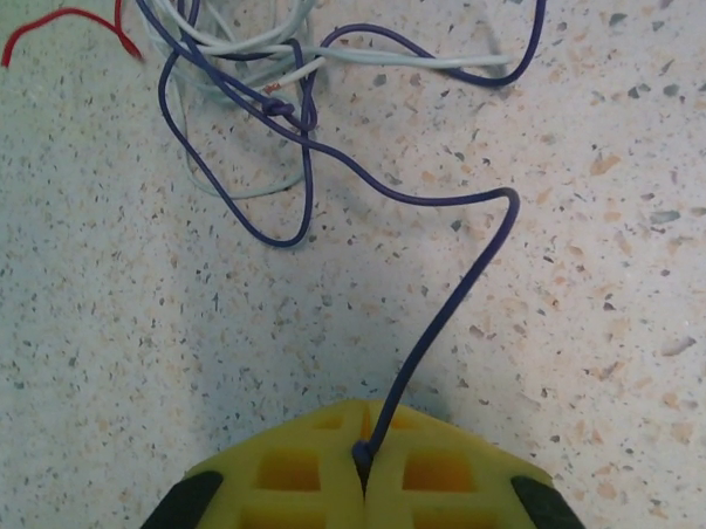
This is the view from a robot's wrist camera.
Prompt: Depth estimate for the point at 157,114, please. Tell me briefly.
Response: 160 mm from the camera.

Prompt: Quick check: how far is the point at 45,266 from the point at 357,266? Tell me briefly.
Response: 133 mm

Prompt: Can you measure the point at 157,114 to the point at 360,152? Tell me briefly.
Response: 82 mm

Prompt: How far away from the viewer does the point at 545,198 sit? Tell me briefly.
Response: Somewhere near 103 mm.

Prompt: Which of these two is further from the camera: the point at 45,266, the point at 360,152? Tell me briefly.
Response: Farther: the point at 45,266

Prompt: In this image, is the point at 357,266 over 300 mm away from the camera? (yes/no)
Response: no

